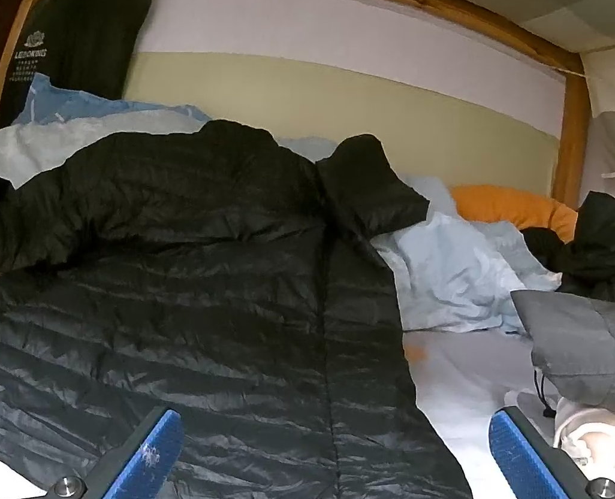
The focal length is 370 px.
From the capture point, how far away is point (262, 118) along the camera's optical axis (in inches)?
38.87

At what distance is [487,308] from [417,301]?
124mm

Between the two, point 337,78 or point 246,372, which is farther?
point 337,78

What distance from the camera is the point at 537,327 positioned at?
0.679 feet

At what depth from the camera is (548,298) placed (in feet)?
0.799

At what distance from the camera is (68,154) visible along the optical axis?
1.898 feet

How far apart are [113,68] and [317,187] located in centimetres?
80.8

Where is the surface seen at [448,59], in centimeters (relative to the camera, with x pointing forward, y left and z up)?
(99.3, -42.3, 61.7)

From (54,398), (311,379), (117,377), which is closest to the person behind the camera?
(54,398)

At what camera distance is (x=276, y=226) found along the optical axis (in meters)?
0.521

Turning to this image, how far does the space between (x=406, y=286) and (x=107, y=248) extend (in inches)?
17.57

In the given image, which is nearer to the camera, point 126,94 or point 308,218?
point 308,218

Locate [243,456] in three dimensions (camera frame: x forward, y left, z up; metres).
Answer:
(0.165, 0.034, -0.104)

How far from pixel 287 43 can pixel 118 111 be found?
51.0 centimetres

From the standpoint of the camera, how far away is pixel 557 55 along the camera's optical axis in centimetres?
94.4

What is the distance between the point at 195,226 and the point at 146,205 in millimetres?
86

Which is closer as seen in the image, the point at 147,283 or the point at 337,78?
the point at 147,283

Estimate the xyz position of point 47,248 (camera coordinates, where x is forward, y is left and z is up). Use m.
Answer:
(0.436, 0.374, 0.015)

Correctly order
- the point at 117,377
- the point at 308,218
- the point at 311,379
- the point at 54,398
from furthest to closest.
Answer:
the point at 308,218, the point at 311,379, the point at 117,377, the point at 54,398

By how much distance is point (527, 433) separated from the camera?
0.255 ft

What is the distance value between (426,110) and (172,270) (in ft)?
2.916

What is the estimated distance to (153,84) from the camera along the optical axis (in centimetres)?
94.9

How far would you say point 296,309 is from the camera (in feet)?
1.320
